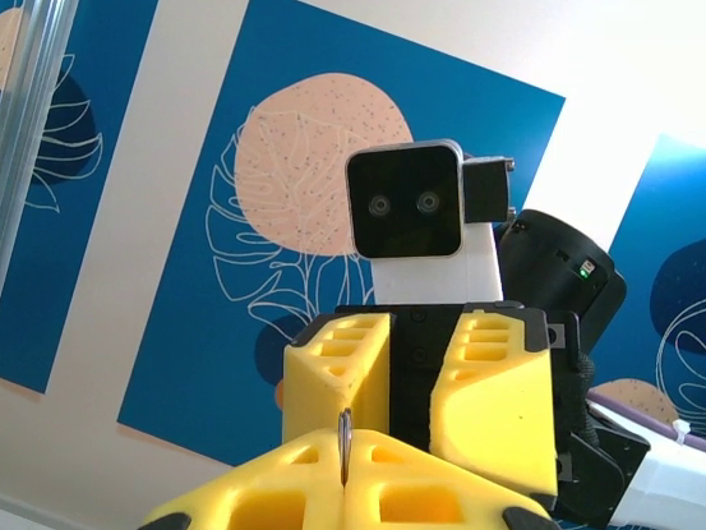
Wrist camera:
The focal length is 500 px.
Q1. distance from camera to the spot at 291,178, in cm?
A1. around 65.1 centimeters

Q2. I need the actual distance from the spot at 291,178 to the spot at 127,32, not the on-screen one. I need it in cm.
A2. around 28.3 centimeters

Q3. Give me the range from the camera to the spot at 255,120. I need it in cm.
A3. around 64.5 centimeters

